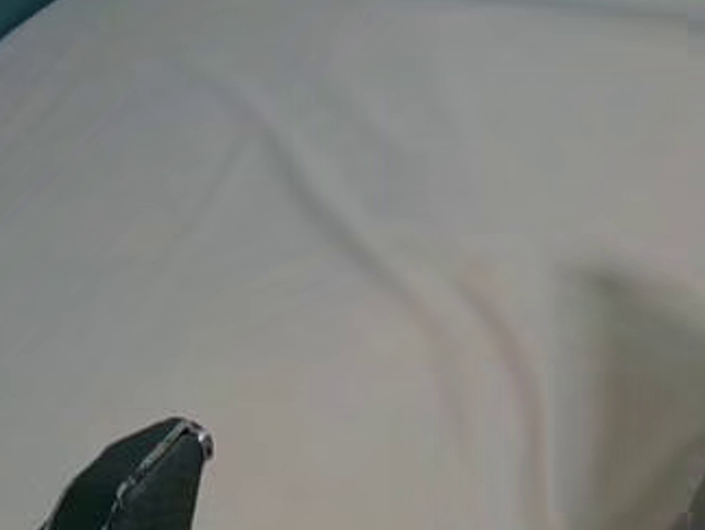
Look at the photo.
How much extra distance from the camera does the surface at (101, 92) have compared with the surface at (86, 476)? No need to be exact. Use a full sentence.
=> The camera's distance to the surface at (101, 92) is greater than its distance to the surface at (86, 476) by 82 cm.
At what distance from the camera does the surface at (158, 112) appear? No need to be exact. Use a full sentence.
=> Judging by eye, the surface at (158, 112) is 88 cm from the camera.
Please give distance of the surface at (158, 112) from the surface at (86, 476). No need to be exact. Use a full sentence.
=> The vector from the surface at (158, 112) to the surface at (86, 476) has a length of 82 cm.
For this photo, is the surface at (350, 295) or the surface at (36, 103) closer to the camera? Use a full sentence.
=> Of the surface at (350, 295) and the surface at (36, 103), the shallower in depth is the surface at (350, 295).
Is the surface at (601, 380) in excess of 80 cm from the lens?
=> no
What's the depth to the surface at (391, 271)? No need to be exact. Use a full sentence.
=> From where the picture was taken, the surface at (391, 271) is about 67 cm away.
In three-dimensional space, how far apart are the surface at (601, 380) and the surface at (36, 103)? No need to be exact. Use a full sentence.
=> The estimated distance from the surface at (36, 103) to the surface at (601, 380) is 63 cm.
